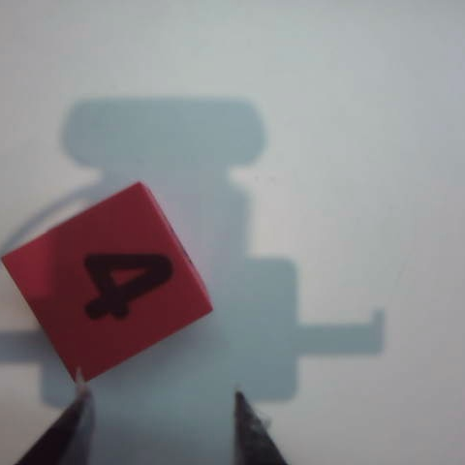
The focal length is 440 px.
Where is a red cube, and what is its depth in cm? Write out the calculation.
Location: (108, 281)
Edge pixels: (40, 321), (179, 243)
Size in pixels = sqrt((179 - 40)^2 + (321 - 243)^2) = 159 px
Physical size: about 5.2 cm
Depth = focal length * physical size / size in pixels = 440 * 5.2 / 159 = 14.4 cm
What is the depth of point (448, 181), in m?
0.20
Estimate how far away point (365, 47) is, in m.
0.20
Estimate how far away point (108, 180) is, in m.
0.19
